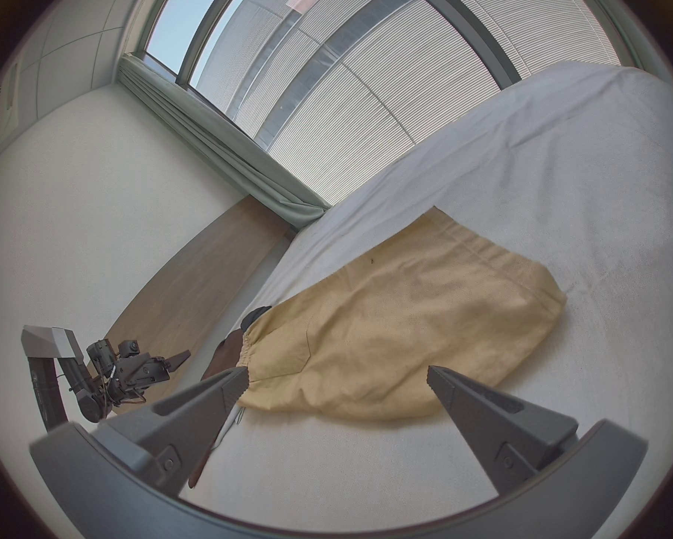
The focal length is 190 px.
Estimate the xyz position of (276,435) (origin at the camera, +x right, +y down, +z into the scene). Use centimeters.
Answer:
(-8.2, 22.6, 20.4)

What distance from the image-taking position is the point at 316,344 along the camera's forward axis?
26.9cm

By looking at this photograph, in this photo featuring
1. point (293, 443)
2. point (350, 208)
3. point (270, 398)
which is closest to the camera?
point (293, 443)

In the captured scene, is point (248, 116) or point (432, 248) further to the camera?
point (248, 116)

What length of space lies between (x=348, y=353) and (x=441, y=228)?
8.40 inches

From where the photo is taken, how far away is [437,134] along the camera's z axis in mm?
670

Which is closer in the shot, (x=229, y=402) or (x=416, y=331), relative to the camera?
(x=229, y=402)

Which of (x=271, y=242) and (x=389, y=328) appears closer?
(x=389, y=328)

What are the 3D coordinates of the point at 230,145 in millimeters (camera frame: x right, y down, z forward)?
(-676, -791, 1005)

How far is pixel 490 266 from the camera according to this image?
0.497ft

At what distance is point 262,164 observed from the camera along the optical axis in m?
1.09

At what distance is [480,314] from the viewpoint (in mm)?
122

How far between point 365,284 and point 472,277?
157 millimetres

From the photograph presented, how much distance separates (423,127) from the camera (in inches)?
33.36

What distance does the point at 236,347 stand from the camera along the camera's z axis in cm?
47.5

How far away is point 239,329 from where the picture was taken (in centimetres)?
55.7

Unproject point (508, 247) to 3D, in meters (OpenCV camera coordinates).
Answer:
(0.175, -0.023, 0.155)

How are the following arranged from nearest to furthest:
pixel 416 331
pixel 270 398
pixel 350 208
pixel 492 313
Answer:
pixel 492 313 → pixel 416 331 → pixel 270 398 → pixel 350 208

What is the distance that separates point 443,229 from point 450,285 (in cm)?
11.2

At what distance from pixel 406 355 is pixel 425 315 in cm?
4.2

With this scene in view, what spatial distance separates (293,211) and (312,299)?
100.1 cm

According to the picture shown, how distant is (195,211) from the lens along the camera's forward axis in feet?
3.30

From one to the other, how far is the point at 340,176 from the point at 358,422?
4.107ft
